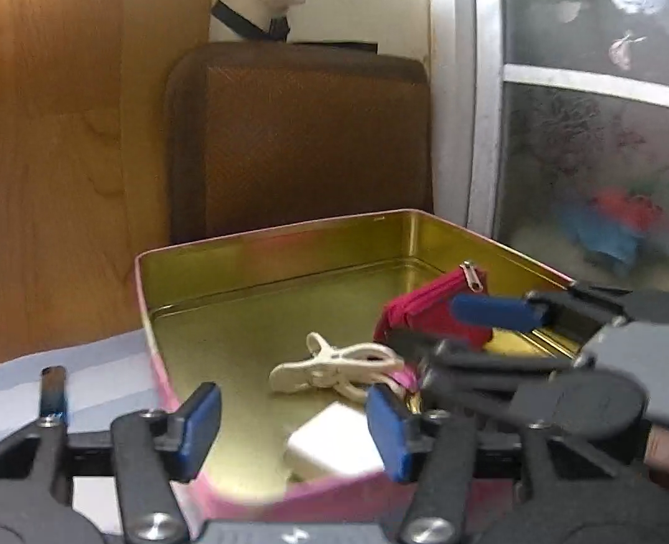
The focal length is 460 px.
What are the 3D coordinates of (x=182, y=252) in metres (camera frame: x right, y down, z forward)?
(-0.140, -0.019, 0.413)

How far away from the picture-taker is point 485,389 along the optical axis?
174 mm

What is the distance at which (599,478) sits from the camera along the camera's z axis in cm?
7.5

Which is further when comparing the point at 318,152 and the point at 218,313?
the point at 318,152

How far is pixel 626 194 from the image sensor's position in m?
0.479

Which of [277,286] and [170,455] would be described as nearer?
[170,455]

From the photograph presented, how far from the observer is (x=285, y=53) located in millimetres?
442

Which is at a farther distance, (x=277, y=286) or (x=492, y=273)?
(x=277, y=286)

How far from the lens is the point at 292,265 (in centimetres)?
47.4

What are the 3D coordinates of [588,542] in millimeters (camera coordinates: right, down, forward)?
(38, 39, 52)

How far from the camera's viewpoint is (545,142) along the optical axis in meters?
0.551

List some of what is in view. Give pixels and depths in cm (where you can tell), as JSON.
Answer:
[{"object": "worktop", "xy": [97, 365], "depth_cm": 35.5}, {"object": "cream clothes peg", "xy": [333, 368], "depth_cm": 30.9}, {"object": "pink tin", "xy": [203, 483]}, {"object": "frosted glass door", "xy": [645, 71]}, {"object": "white block", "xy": [330, 447]}]

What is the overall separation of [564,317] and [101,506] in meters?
0.273

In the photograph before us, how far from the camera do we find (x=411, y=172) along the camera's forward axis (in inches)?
23.70

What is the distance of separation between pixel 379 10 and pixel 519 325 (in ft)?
1.509

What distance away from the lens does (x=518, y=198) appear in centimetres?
61.1

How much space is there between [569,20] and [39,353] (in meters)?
0.699

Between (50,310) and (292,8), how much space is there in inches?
15.79
